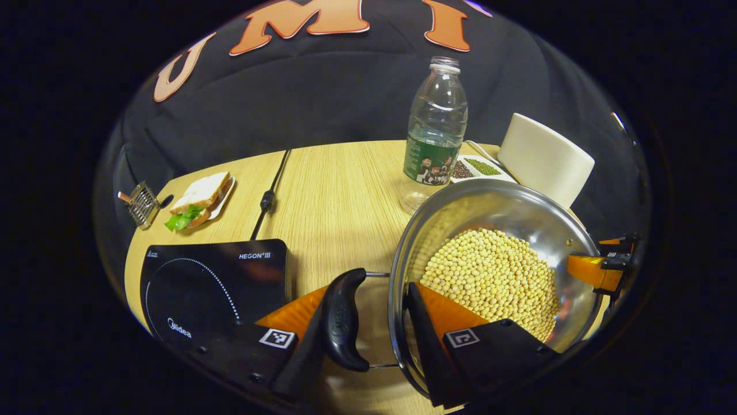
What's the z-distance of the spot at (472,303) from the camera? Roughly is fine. 13 cm.
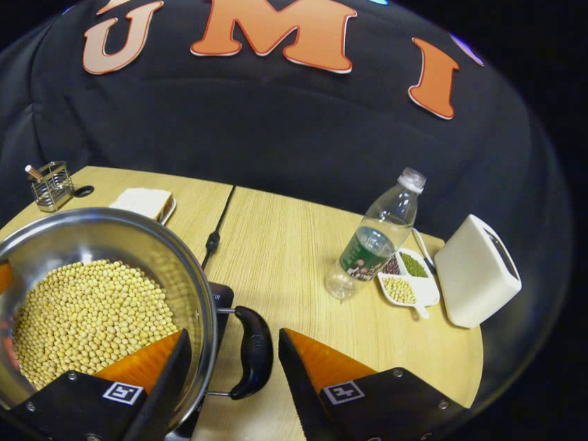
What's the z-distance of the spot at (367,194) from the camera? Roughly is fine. 63 cm.
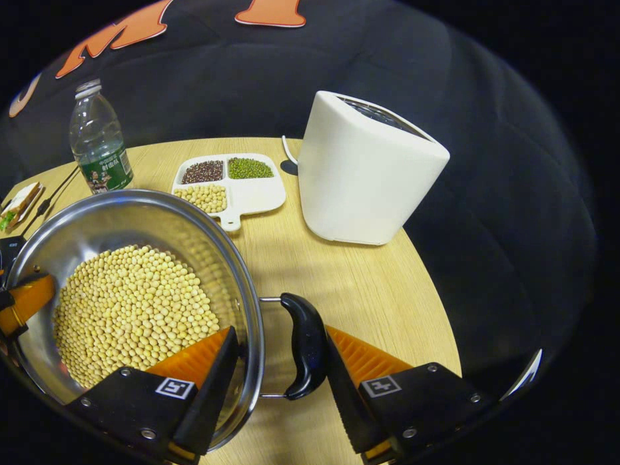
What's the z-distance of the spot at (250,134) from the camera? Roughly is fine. 47 cm.
